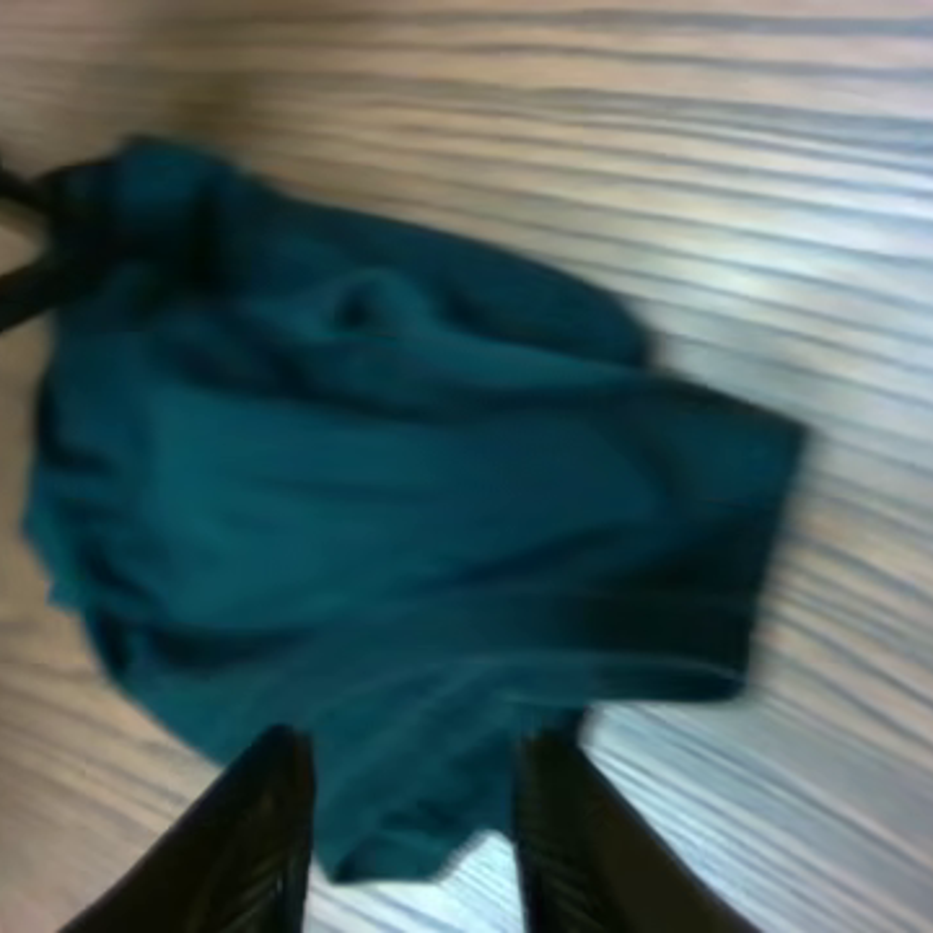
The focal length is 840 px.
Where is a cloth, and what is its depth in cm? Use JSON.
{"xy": [403, 522], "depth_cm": 24.3}
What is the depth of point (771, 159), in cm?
21.1
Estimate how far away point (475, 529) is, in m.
0.235
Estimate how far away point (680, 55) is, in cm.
21.8
